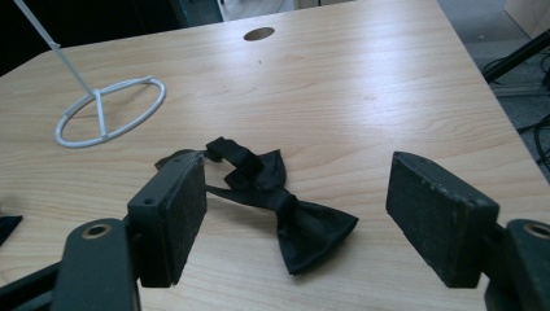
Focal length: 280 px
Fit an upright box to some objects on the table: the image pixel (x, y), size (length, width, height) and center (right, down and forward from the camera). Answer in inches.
black bow tie: [306, 232], [4.7, 2.2, 1.2], [-0.3, 0.8, 7.4] in

